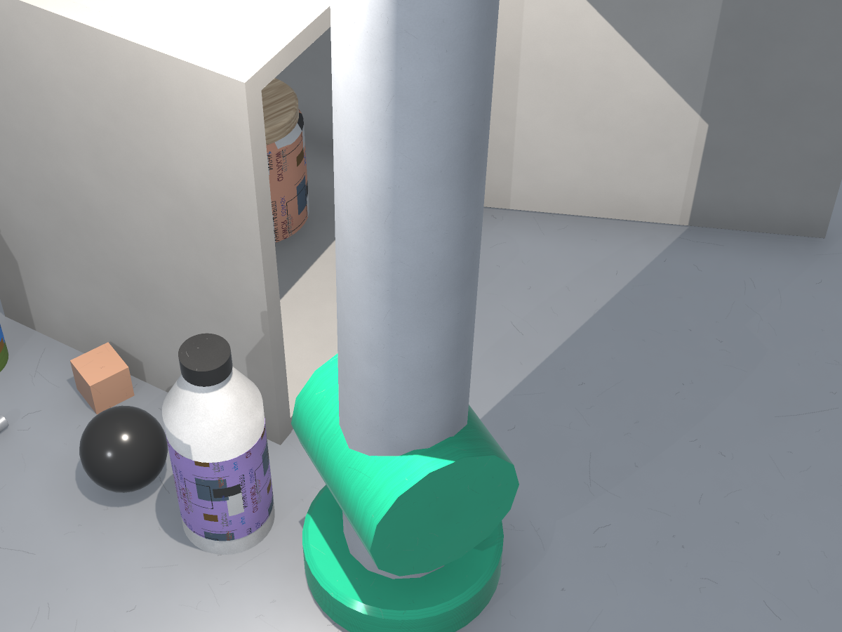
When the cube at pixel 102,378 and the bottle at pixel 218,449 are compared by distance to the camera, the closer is the bottle.
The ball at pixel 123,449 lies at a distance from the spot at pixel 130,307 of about 10.5 centimetres.
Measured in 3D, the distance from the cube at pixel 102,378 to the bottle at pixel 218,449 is 17.5 centimetres.
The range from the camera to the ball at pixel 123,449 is 89.9 centimetres.
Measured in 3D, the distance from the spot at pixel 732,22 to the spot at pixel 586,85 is 11.5 centimetres.
